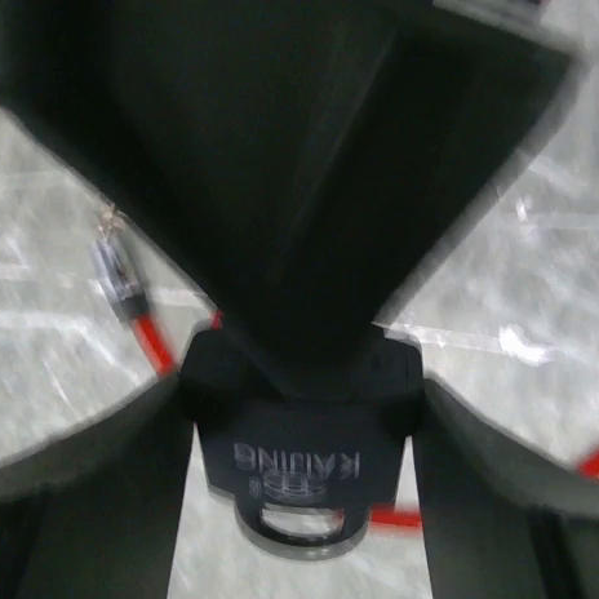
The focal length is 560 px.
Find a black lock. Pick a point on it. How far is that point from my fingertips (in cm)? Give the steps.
Where the fingertips would meet: at (307, 379), depth ≈ 14.9 cm
Black lock: at (298, 452), depth ≈ 13.0 cm
Forward = object depth − fingertip depth = 13.0 − 14.9 = -1.9 cm
Right of the fingertips ≈ -0.1 cm
Down from the fingertips ≈ 1.5 cm
Straight-line distance = √(forward² + right² + down²) = √((-1.9)² + (-0.1)² + 1.5²) = 2.4 cm
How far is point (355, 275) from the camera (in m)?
0.085
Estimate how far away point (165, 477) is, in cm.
11.2
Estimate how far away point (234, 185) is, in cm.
7.3
